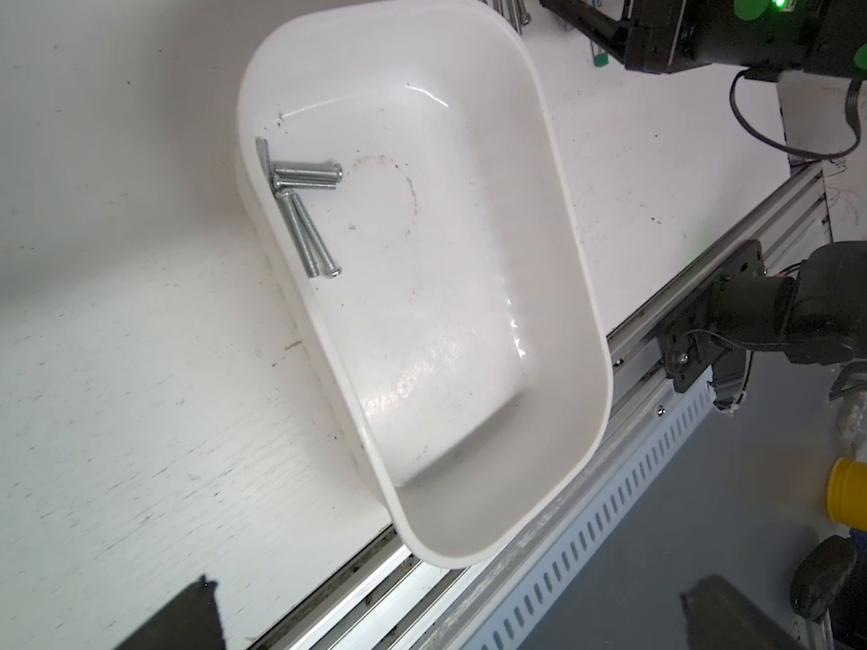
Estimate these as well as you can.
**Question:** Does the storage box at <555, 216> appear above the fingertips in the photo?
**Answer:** Yes.

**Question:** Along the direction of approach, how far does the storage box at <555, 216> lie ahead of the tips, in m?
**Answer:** 0.218 meters.

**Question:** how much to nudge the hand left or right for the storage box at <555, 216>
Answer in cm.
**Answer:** Right 5.5 centimeters.

